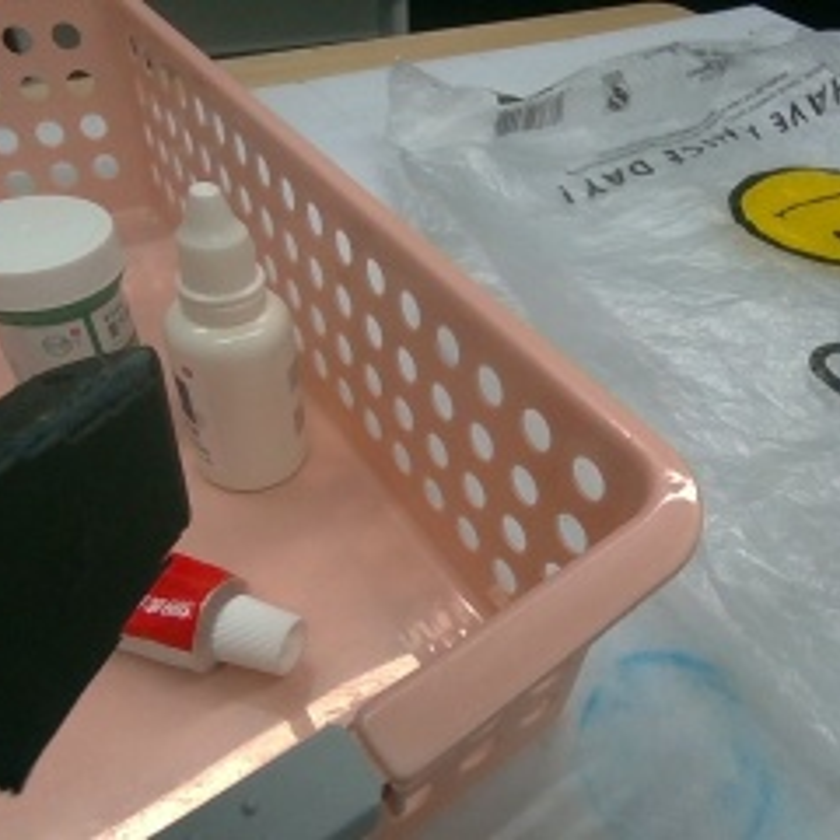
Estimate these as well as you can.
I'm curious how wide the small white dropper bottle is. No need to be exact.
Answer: approx. 1 inch
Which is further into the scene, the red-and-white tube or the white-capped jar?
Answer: the white-capped jar
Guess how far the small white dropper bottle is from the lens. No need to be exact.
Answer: approx. 7 inches
